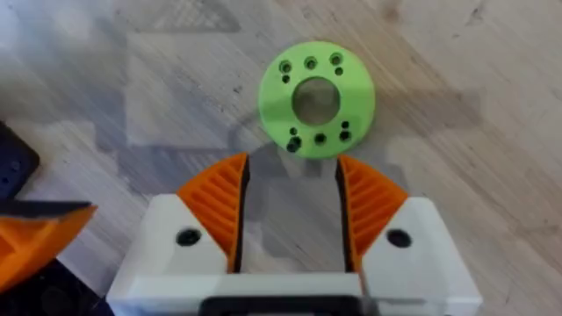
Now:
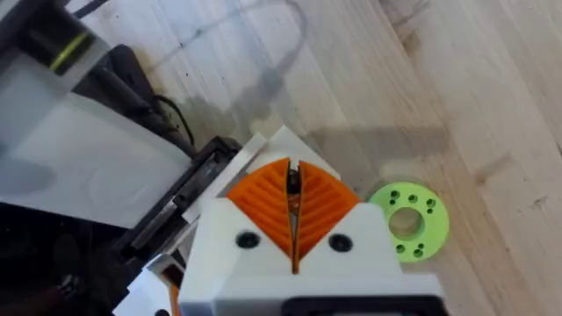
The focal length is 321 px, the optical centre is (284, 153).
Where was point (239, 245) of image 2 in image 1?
on the gripper
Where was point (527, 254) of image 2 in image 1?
[486, 91]
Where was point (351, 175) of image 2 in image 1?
[222, 72]
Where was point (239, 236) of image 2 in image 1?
on the gripper
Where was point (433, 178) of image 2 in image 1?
[328, 35]
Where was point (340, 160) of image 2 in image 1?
[200, 57]
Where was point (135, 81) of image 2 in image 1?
out of view
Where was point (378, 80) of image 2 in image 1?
out of view
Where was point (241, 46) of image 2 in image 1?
out of view
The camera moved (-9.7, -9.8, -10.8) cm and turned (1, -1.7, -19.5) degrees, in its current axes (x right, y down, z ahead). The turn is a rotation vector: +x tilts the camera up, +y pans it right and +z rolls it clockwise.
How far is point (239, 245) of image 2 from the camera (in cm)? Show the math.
Same point in image 1: it moves with the camera, so can't triangulate
Depth ≈ 13.0 cm
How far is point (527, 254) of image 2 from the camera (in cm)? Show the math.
Same point in image 1: (486, 91)
Lens distortion: small
Corrected for the turn = (486, 91) rotated by (-1, 1.7, 19.5) degrees = (508, 169)
Disparity in y = 169 - 254 = -85 px
Pixels from centre = 169 - 153 = 16 px
Depth = (focal length * move down - pixels from centre * move ahead) / disparity = (321 * (-9.8) - 16 * (-10.8)) / (-85) = (-3145.8 - (-172.8)) / (-85) = -2973 / (-85) = 35.0 cm
